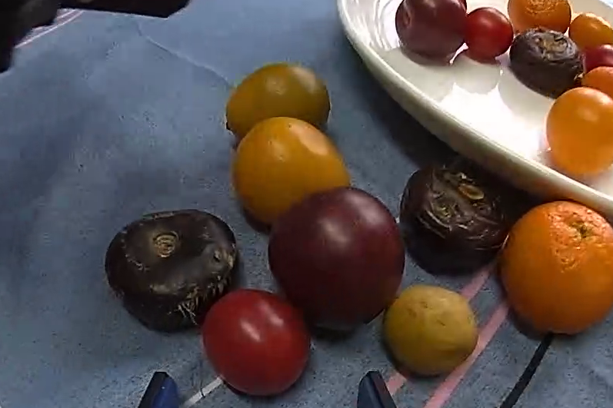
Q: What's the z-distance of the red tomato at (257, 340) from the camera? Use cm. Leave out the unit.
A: 12.4
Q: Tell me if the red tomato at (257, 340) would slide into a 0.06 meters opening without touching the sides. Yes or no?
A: yes
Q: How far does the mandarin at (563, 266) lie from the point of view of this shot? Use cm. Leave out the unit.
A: 12.6
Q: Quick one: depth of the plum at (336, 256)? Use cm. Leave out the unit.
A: 12.7
